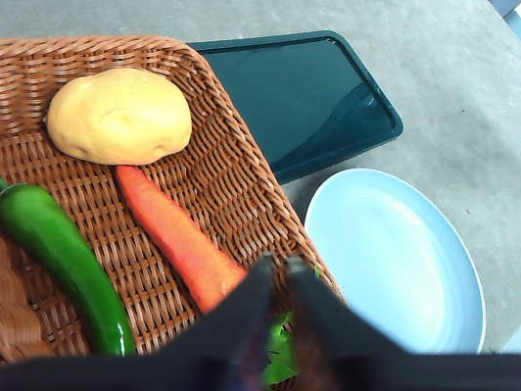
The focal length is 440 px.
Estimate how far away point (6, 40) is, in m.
0.277
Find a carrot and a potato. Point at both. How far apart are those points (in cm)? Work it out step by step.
Carrot: at (181, 232), depth: about 29.0 cm
Potato: at (118, 116), depth: about 27.9 cm
Gap in the image plane: about 8.3 cm
Depth gap = 29.0 - 27.9 = 1.1 cm
Total distance = sqrt(gap in the image plane^2 + depth gap^2) = sqrt(8.3^2 + 1.1^2) = 8.4 cm
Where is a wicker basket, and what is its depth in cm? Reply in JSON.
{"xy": [226, 165], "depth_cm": 33.7}
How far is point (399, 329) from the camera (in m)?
0.388
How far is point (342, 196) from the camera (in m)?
0.429
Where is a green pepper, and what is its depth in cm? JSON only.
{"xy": [59, 246], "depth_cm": 25.0}
